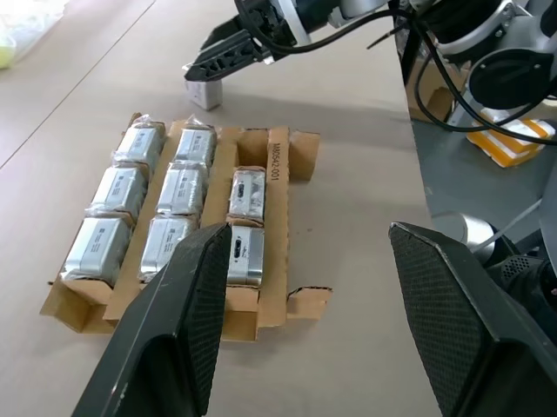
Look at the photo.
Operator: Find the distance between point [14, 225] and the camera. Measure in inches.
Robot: 10.2 inches.
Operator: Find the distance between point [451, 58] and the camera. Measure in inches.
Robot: 12.1 inches.
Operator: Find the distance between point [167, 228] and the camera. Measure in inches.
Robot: 8.4 inches.
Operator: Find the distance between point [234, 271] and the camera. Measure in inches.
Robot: 7.9 inches.
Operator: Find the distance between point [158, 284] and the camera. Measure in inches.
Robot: 2.8 inches.
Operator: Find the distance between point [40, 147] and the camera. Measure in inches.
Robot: 12.5 inches.
